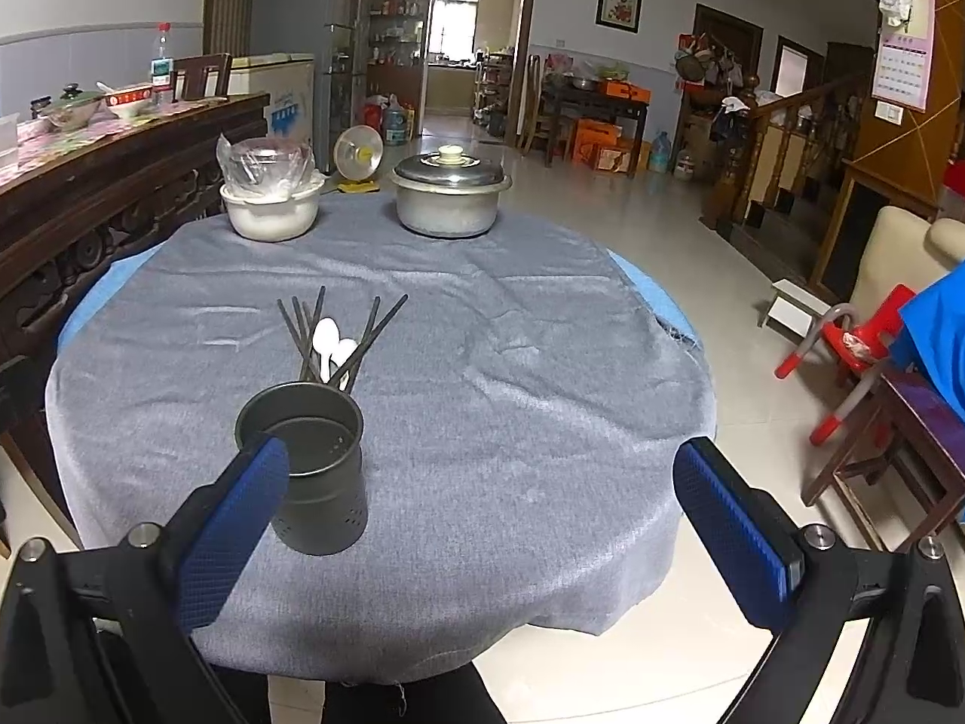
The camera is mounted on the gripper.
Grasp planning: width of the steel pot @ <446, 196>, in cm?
Around 19.2 cm
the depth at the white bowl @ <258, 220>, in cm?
Around 66.5 cm
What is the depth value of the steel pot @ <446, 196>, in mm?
Around 724 mm
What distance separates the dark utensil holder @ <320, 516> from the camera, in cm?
Around 25.0 cm
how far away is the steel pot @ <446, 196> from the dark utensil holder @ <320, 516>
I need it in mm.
Around 562 mm
